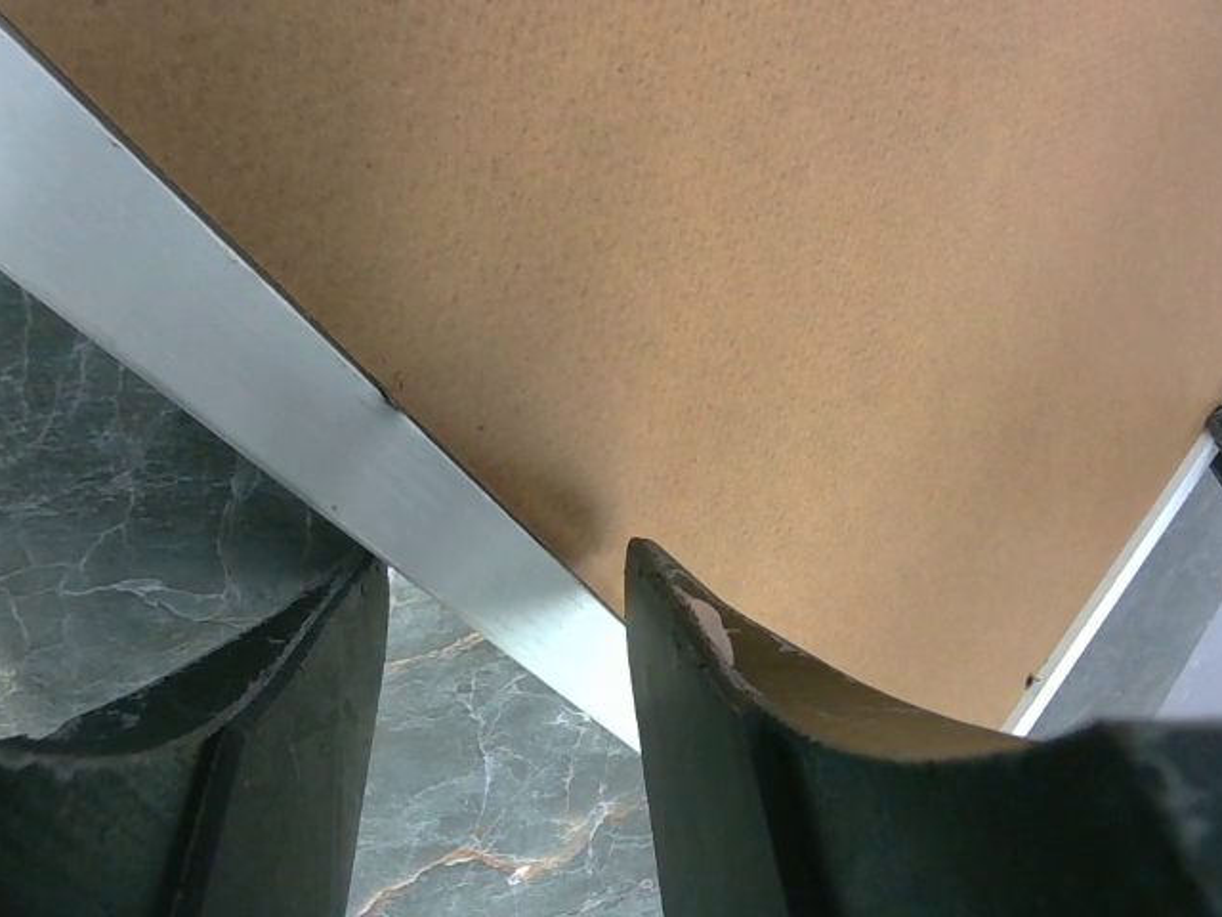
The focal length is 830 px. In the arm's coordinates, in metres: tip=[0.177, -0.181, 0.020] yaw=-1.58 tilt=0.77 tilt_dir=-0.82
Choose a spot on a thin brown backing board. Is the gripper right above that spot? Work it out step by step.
Thin brown backing board: at (804, 277)
Going straight down, the gripper lands at: (476, 547)
Offset right in the image ≈ 0.077 m
Offset up in the image ≈ 0.044 m
Image right, in the arm's axes = (cos(yaw), sin(yaw)) = (cos(-1.58), sin(-1.58)) = (-0.009, -1.000)
Image up, in the arm's axes = (-sin(yaw), cos(yaw)) = (1.000, -0.009)
Move = offset right * image right + offset up * image up = 0.077 * (-0.009, -1.000) + 0.044 * (1.000, -0.009) = (0.043, -0.077) m
Target = tip + move = (0.177, -0.181) + (0.043, -0.077) = (0.220, -0.258) m
Length of the move = sqrt(0.043^2 + (-0.077)^2) = 0.088 m
Lined up (within 0.02 m)? 0.088 >= 0.02, so no
